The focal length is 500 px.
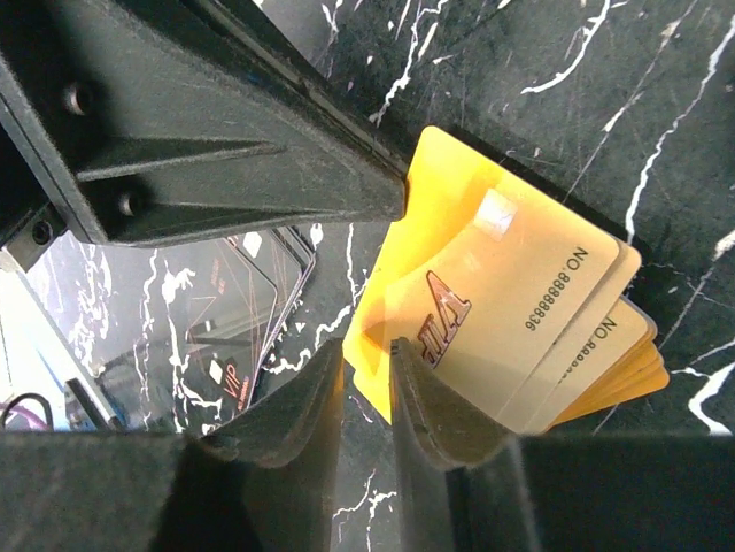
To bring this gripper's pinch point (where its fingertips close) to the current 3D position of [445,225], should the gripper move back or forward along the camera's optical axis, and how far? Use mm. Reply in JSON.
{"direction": "back", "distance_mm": 21}

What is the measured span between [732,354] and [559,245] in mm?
42

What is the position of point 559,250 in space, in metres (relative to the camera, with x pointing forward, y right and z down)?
(0.110, 0.043, -0.006)

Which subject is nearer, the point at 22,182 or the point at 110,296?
the point at 22,182

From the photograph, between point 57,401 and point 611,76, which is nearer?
point 611,76

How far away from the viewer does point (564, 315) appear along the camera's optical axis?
0.114 metres

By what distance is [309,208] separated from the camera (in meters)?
0.133

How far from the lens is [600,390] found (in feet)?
0.389

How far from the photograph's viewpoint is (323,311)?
18.9cm

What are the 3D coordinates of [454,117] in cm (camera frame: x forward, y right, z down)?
(13.1, 2.3, -4.2)

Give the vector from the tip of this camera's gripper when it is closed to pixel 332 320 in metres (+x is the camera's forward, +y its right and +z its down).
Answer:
(0.038, -0.012, -0.004)

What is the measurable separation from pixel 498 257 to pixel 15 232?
11.5cm

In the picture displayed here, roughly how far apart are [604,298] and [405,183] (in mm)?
56

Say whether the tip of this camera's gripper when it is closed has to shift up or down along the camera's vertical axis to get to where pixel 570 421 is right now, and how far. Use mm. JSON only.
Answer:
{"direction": "down", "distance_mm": 18}

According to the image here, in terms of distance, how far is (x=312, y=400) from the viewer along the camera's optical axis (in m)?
0.093

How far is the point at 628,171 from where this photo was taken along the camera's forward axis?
10.7cm

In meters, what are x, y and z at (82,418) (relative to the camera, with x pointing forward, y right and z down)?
(0.464, -0.267, 0.133)

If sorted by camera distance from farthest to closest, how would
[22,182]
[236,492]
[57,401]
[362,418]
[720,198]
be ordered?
[57,401] > [362,418] > [22,182] > [720,198] > [236,492]

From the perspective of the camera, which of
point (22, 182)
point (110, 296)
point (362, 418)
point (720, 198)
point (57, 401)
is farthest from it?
point (57, 401)

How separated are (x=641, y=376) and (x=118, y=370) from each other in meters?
0.360

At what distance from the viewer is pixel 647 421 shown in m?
0.118

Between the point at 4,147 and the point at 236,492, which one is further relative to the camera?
the point at 4,147

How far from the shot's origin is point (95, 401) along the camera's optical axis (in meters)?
0.441

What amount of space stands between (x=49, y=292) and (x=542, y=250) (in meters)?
0.457

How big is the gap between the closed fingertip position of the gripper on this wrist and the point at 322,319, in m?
0.045

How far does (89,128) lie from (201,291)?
0.457 ft

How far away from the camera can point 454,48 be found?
0.413ft
